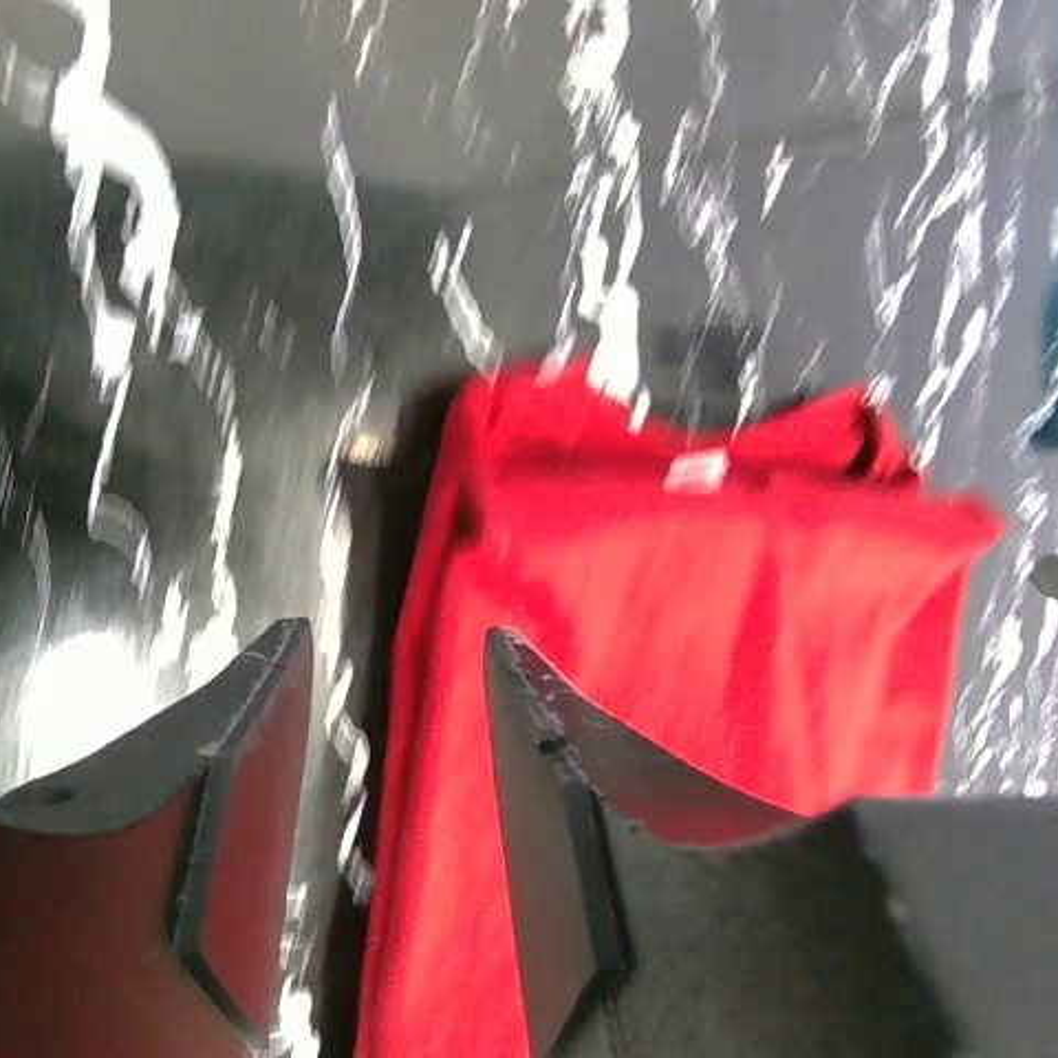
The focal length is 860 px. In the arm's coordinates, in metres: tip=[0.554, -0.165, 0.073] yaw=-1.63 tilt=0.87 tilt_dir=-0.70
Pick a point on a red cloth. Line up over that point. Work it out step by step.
Red cloth: pixel (765, 622)
Where the gripper would land: (260, 580)
Offset right in the image: about 0.147 m
Offset up in the image: about -0.026 m
Image right, in the arm's axes = (cos(yaw), sin(yaw)) = (cos(-1.63), sin(-1.63)) = (-0.059, -0.998)
Image up, in the arm's axes = (-sin(yaw), cos(yaw)) = (0.998, -0.059)
Move = offset right * image right + offset up * image up = 0.147 * (-0.059, -0.998) + (-0.026) * (0.998, -0.059) = (-0.035, -0.145) m
Target = tip + move = (0.554, -0.165) + (-0.035, -0.145) = (0.519, -0.310) m
Distance to move = sqrt((-0.035)^2 + (-0.145)^2) = 0.149 m
Lined up already (within 0.02 m)? 0.149 >= 0.02, so no
